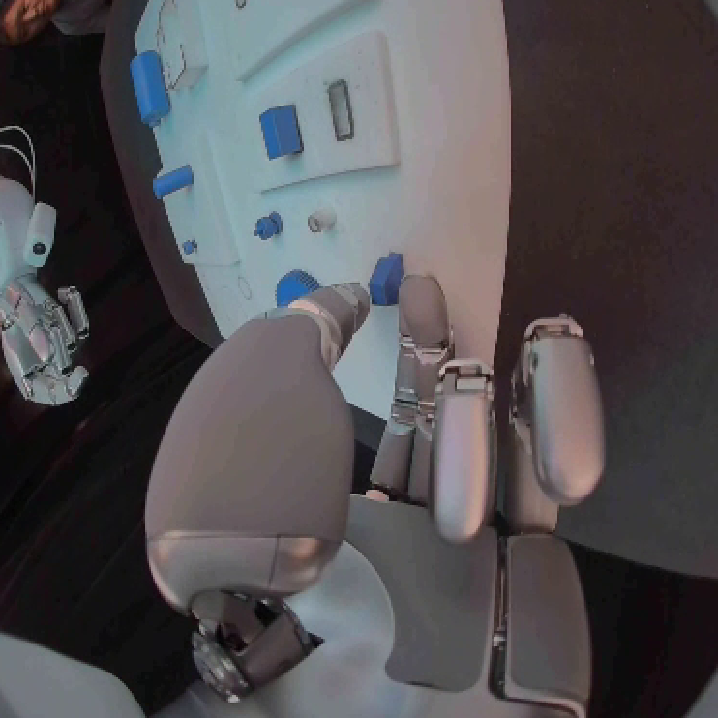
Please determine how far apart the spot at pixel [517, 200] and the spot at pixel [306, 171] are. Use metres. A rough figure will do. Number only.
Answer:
0.11
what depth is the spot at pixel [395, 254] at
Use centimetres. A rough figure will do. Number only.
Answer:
14
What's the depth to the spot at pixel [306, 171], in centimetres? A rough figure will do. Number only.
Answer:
13
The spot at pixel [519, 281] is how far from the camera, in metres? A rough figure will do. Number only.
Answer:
0.11
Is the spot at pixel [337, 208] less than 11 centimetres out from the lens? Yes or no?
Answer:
no
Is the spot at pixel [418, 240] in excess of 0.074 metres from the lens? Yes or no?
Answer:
yes
